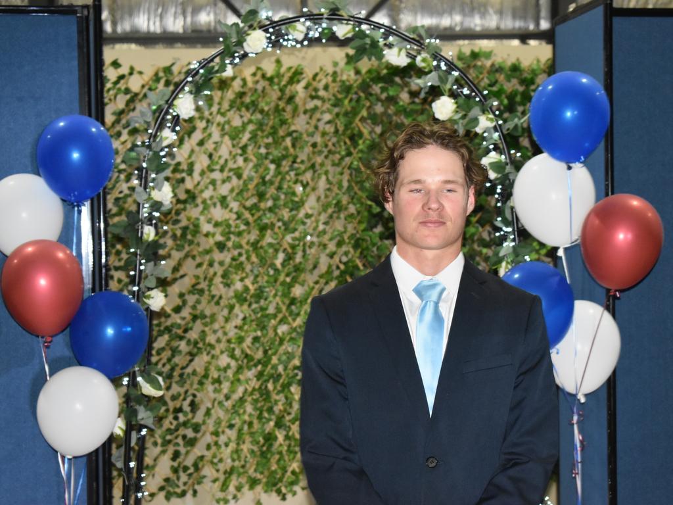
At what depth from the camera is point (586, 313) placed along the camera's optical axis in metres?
2.98

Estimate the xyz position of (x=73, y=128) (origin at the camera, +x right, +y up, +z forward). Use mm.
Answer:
(-848, 399, 2643)

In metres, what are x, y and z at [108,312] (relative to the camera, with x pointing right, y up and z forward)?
(-0.74, -0.20, 2.66)

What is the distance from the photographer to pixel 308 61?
4129 millimetres

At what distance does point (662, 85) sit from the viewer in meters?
3.20

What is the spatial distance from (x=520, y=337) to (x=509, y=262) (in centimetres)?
151

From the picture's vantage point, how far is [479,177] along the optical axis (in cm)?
183

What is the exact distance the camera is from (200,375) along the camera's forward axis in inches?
158

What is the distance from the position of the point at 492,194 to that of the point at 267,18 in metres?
1.52

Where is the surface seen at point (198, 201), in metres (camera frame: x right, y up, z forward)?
(-0.68, 0.25, 4.02)

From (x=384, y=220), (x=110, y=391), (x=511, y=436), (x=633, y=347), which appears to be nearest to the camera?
(x=511, y=436)

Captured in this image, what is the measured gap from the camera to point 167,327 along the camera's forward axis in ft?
13.0

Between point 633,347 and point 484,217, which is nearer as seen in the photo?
point 633,347

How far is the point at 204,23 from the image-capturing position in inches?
175

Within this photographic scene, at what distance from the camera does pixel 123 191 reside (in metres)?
3.98

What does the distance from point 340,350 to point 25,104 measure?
1731 millimetres

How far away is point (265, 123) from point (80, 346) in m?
1.72

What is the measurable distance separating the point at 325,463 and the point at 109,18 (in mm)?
3456

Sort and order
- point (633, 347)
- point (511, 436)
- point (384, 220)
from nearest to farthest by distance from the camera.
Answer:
point (511, 436) < point (633, 347) < point (384, 220)

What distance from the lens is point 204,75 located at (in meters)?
3.08

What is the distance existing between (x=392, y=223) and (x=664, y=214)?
4.09ft

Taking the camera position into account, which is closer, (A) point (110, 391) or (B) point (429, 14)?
(A) point (110, 391)
